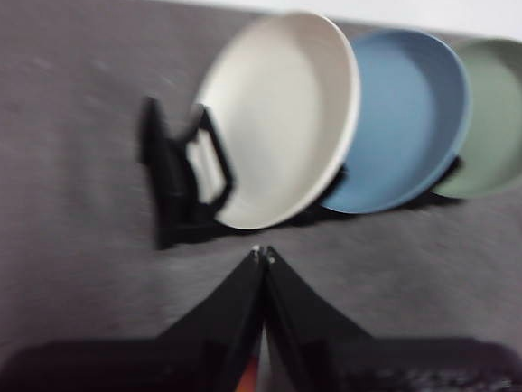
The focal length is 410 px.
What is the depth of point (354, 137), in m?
0.455
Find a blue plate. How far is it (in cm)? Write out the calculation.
Location: (414, 120)
Edges: (386, 208), (419, 33)
Apparent size = √((419 - 386)² + (208 - 33)²) = 178 px
Real size ≈ 18.1 cm
Depth = focal length × real size / apparent size = 410 × 18.1 / 178 = 41.7 cm
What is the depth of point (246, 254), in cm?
40.0
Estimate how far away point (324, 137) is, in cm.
33.8
